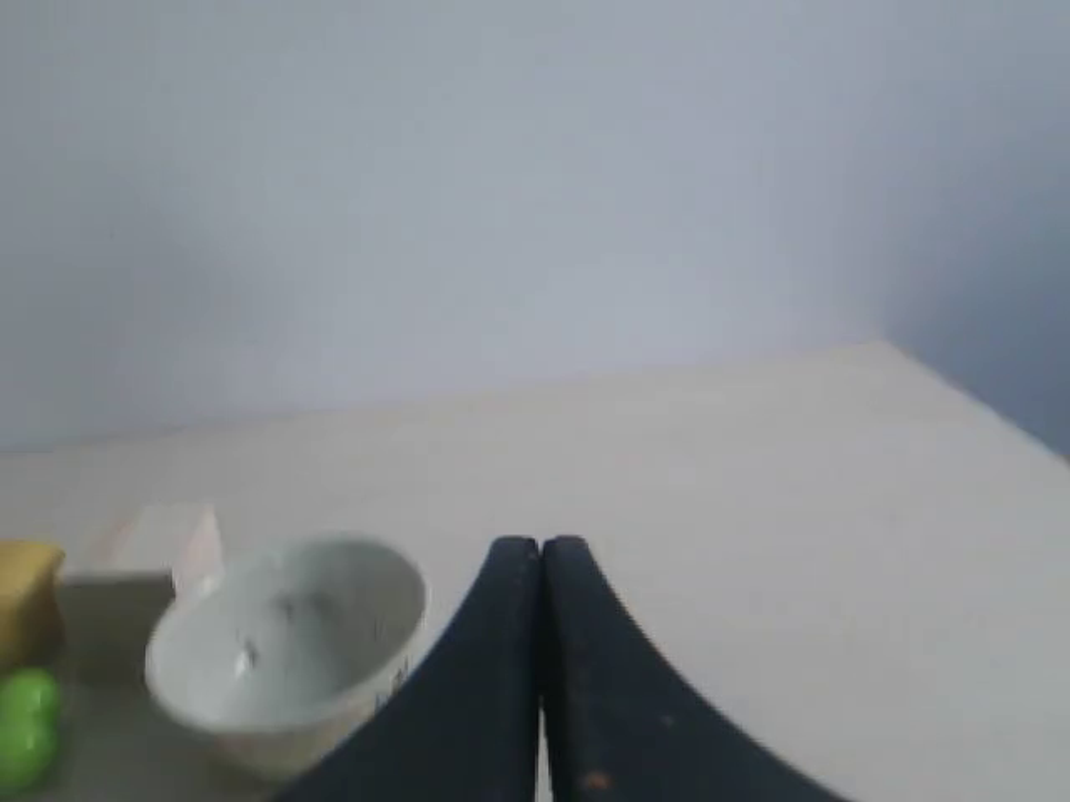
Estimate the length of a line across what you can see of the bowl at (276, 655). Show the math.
Actual size ≈ 12.4 cm
Edge pixels: (187, 730), (399, 552)
Size in the image = √((399 - 187)² + (730 - 552)²) = 277 px
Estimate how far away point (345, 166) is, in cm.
61.8
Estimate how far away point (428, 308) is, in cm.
67.5
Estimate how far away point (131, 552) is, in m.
0.428
